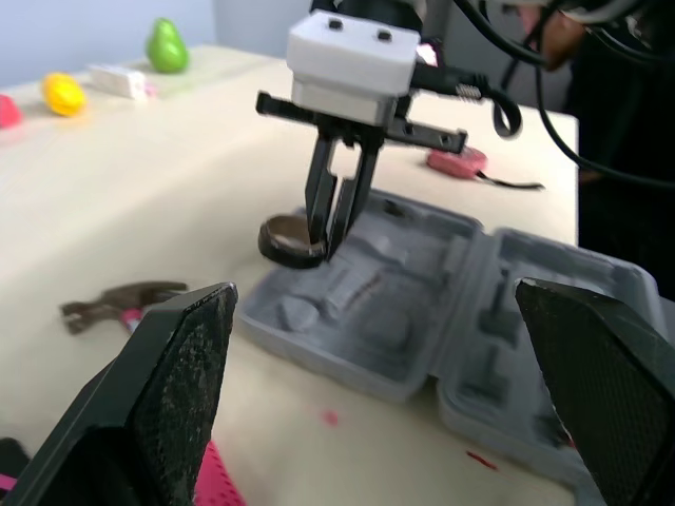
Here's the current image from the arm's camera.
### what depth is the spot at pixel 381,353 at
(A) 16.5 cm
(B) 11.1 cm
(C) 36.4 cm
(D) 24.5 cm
D

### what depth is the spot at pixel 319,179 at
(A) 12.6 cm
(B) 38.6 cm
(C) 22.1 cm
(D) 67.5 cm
C

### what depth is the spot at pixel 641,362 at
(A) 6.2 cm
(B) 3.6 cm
A

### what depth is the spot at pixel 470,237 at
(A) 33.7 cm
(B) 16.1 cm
A

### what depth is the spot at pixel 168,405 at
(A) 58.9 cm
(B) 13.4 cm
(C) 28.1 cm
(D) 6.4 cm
D

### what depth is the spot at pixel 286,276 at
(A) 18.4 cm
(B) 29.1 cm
B

